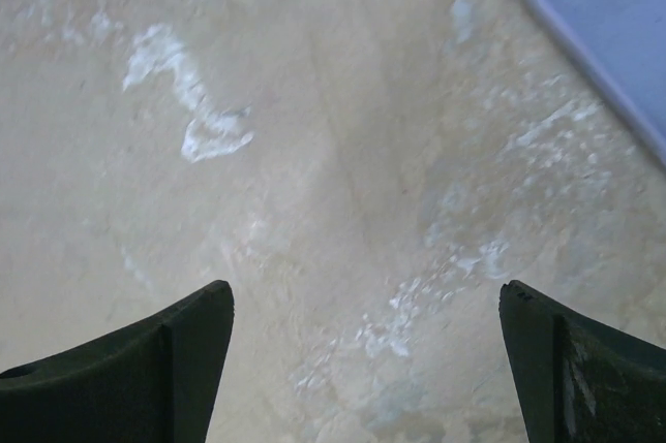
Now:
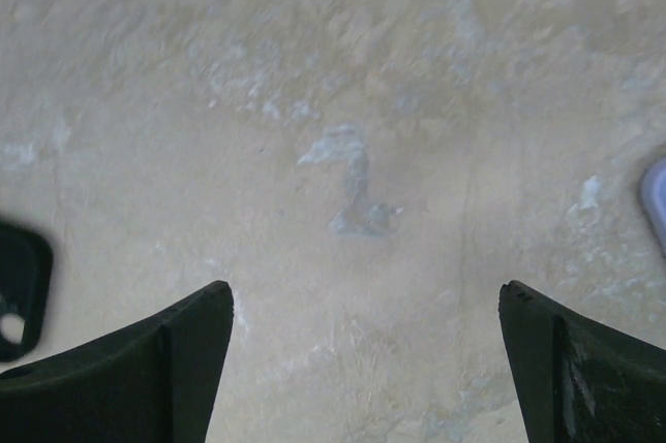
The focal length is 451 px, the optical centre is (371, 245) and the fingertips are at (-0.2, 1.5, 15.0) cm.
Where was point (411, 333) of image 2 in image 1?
[312, 246]
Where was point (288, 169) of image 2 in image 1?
[117, 98]
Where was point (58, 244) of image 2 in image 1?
out of view
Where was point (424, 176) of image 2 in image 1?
[261, 62]
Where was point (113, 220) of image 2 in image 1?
out of view
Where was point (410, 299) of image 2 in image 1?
[297, 210]
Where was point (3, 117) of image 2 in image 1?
out of view
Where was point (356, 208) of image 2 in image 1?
[202, 121]
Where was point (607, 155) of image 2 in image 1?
out of view
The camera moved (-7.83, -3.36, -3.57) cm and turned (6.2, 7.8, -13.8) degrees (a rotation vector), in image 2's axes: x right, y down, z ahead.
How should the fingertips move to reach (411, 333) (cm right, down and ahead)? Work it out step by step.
Match in image 1: (312, 246)
Lens distortion: small
Without the rotation = (312, 246) rotated by (-6.2, -7.8, 13.8) degrees = (244, 273)
Shift in x = 244 - 411 = -167 px
Pixels from centre = 244 - 371 = -127 px
Depth = (focal length · move right - pixels from centre · move ahead) / shift = (451 · (-7.83) - (-127) · (-3.57)) / (-167) = (-3531.33 - 453.39) / (-167) = -3984.72 / (-167) = 23.9 cm
Right of the camera = (x - centre x) · depth / focal length = (411 - 371) · 23.9 / 451 = 2.1 cm
Down from the camera = (y - centre y) · depth / focal length = (333 - 245) · 23.9 / 451 = 4.7 cm
Offset = (right, down, depth) - fingertips = (2.1, 4.7, 23.9) - (-0.2, 1.5, 15.0) = (2.3, 3.2, 8.9) cm
Between the fingers? no
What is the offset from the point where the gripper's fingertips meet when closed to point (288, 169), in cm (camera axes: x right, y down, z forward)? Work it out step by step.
Match in image 1: (117, 98)
Lens distortion: small
Without the rotation = (117, 98) rotated by (-6.2, -7.8, 13.8) degrees = (82, 74)
Shift in x = 82 - 288 = -206 px
Pixels from centre = 82 - 371 = -289 px
Depth = (focal length · move right - pixels from centre · move ahead) / shift = (451 · (-7.83) - (-289) · (-3.57)) / (-206) = (-3531.33 - 1031.73) / (-206) = -4563.06 / (-206) = 22.2 cm
Right of the camera = (x - centre x) · depth / focal length = (288 - 371) · 22.2 / 451 = -4.1 cm
Down from the camera = (y - centre y) · depth / focal length = (169 - 245) · 22.2 / 451 = -3.7 cm
Offset = (right, down, depth) - fingertips = (-4.1, -3.7, 22.2) - (-0.2, 1.5, 15.0) = (-3.9, -5.2, 7.2) cm
Between the fingers? no
